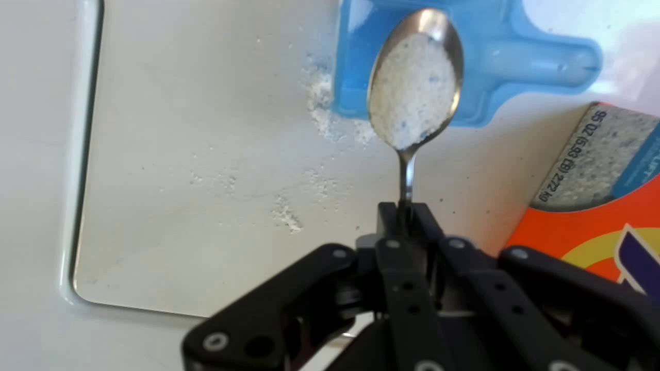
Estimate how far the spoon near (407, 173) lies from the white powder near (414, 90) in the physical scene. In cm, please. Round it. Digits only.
4

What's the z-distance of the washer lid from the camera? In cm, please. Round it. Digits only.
23

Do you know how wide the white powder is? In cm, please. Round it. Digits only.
3

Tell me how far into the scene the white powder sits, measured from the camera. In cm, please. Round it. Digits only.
15

